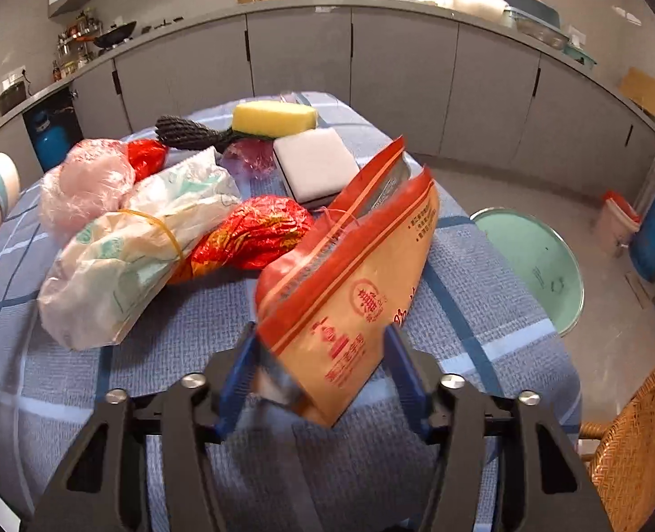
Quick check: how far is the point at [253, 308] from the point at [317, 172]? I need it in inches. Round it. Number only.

4

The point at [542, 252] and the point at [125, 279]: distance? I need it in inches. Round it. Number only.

20

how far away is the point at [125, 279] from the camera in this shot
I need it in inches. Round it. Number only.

4

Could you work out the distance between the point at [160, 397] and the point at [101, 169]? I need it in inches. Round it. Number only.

8

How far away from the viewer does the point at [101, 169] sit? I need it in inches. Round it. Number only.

6

